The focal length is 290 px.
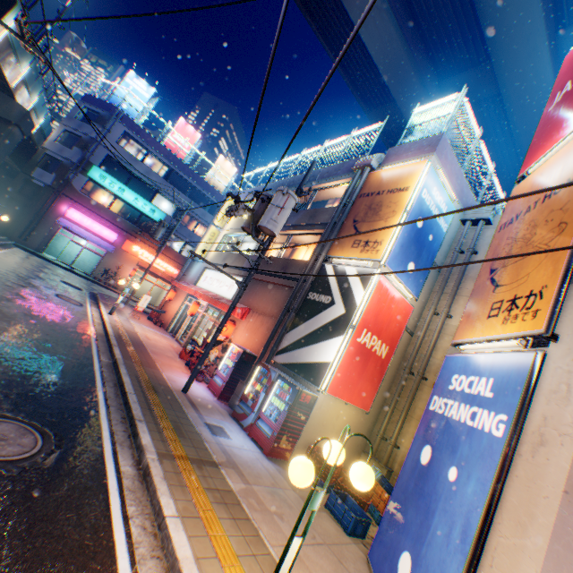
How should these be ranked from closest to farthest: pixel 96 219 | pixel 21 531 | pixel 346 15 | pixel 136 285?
pixel 21 531, pixel 136 285, pixel 346 15, pixel 96 219

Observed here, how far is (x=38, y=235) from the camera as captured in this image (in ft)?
85.7

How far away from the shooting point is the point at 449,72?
2083 centimetres

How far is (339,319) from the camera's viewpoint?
957 cm

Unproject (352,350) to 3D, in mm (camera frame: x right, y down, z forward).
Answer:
(2155, 2096, 9383)

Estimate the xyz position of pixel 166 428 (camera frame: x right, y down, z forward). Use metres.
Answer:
(-2.77, 3.27, 6.60)

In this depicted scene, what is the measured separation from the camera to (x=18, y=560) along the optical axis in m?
2.88

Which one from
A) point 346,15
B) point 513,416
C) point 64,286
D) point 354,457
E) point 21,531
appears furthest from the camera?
point 346,15

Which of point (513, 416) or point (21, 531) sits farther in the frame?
point (513, 416)

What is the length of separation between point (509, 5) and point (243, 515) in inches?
986

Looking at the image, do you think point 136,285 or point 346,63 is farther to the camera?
point 346,63

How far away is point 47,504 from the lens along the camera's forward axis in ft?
11.8

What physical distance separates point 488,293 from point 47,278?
22.1 m

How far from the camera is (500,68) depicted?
17.9 metres

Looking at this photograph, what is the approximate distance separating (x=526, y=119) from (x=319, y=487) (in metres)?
26.9

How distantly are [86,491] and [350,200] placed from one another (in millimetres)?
11850

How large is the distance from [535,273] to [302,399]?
6.34m

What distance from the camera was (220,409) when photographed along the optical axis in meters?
9.93

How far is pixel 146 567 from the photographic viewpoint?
11.4ft

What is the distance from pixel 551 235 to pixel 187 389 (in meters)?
10.2

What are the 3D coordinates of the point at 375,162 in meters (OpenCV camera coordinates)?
(3.90, -5.43, 12.54)

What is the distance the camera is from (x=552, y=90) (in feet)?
25.5

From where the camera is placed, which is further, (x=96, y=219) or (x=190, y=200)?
(x=190, y=200)
